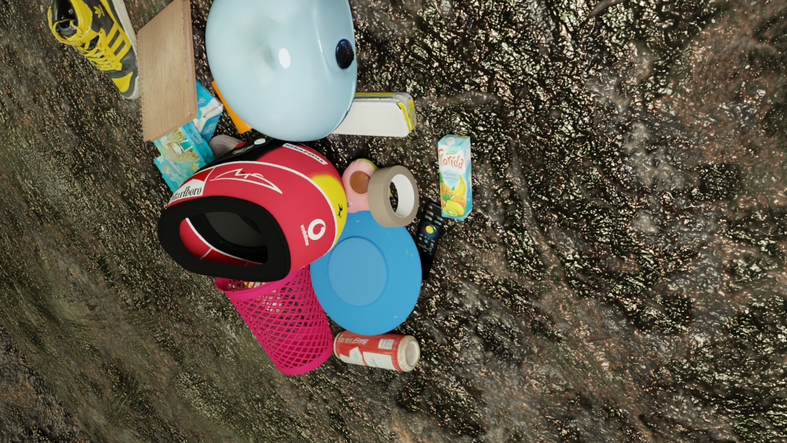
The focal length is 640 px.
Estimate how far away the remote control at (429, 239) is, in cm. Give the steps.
Opposite edges: (440, 206), (423, 280)
Actual span parallel to the image plane ≈ 12.3 cm
Apparent span = √((440 − 423)² + (280 − 206)²) = 76 px
Depth = focal length × actual span ÷ apparent span = 640 × 12.3 ÷ 76 = 103.6 cm
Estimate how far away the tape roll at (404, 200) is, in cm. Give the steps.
Opposite edges: (393, 165), (393, 226)
Actual span parallel to the image plane ≈ 9.5 cm
Apparent span = 226 − 165 = 61 px
Depth = focal length × actual span ÷ apparent span = 640 × 9.5 ÷ 61 = 99.7 cm
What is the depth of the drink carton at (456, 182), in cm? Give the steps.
Opposite edges: (453, 134), (456, 219)
Actual span parallel to the image plane ≈ 12.4 cm
Apparent span = √((456 − 453)² + (219 − 134)²) = 85 px
Depth = focal length × actual span ÷ apparent span = 640 × 12.4 ÷ 85 = 93.4 cm
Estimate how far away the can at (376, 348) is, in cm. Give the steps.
Opposite edges: (333, 344), (419, 355)
Actual span parallel to the image plane ≈ 16.6 cm
Apparent span = √((419 − 333)² + (355 − 344)²) = 87 px
Depth = focal length × actual span ÷ apparent span = 640 × 16.6 ÷ 87 = 122.1 cm
